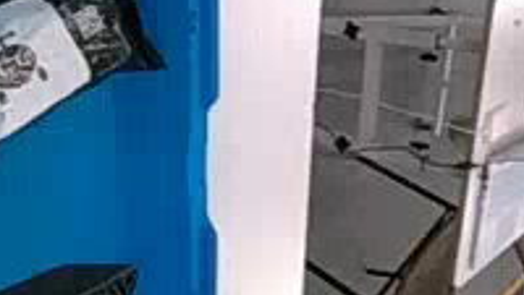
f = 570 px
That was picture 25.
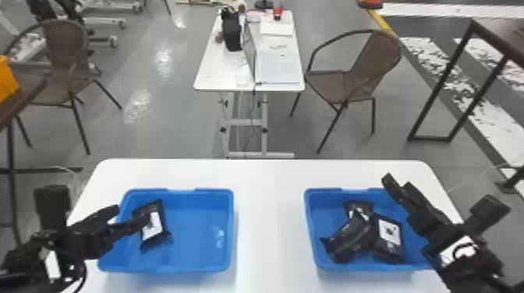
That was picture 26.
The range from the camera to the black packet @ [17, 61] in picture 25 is 0.3 m.
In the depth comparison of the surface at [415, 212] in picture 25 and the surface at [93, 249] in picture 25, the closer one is the surface at [93, 249] in picture 25.
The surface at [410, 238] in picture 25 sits 2.5 m from the camera.
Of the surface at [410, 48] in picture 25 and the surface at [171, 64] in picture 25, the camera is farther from the surface at [410, 48] in picture 25.
